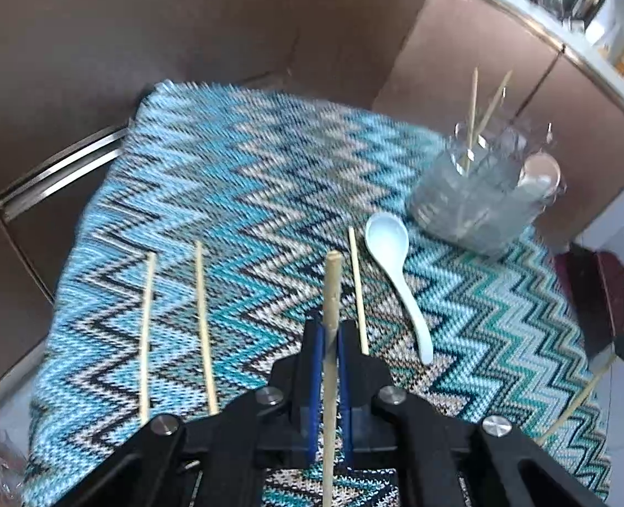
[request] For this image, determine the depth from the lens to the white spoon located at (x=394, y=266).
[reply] Roughly 32.0 cm from the viewpoint.
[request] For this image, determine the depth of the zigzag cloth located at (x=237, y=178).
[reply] Roughly 33.7 cm from the viewpoint.
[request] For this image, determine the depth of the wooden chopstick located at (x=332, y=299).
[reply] Roughly 12.7 cm from the viewpoint.
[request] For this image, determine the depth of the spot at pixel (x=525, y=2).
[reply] Roughly 63.3 cm from the viewpoint.
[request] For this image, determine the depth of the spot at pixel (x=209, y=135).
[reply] Roughly 36.2 cm from the viewpoint.
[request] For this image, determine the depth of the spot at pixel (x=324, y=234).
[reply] Roughly 32.6 cm from the viewpoint.
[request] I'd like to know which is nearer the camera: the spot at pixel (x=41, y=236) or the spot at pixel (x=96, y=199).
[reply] The spot at pixel (x=96, y=199) is closer to the camera.
